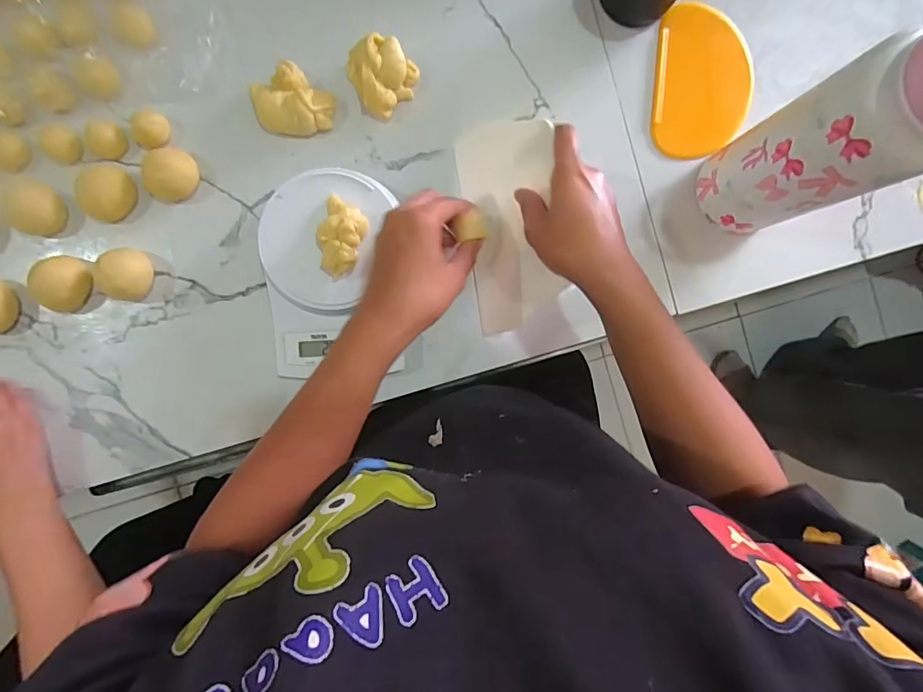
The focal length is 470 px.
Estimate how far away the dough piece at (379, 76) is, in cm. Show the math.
Edge pixels: (363, 37), (410, 100)
Real size ~ 7.4 cm
Size in the image = sqrt((410 - 363)**2 + (100 - 37)**2) = 79 px
Depth = focal length * real size / size in the image = 470 * 7.4 / 79 = 44.0 cm
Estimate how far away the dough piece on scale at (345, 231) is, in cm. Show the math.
Edge pixels: (352, 205), (327, 274)
Real size ~ 6.5 cm
Size in the image = sqrt((352 - 327)**2 + (274 - 205)**2) = 73 px
Depth = focal length * real size / size in the image = 470 * 6.5 / 73 = 41.8 cm
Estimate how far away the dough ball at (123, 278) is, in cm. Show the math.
Edge pixels: (92, 274), (155, 274)
Real size ~ 5.8 cm
Size in the image = 155 - 92 = 63 px
Depth = focal length * real size / size in the image = 470 * 5.8 / 63 = 43.3 cm
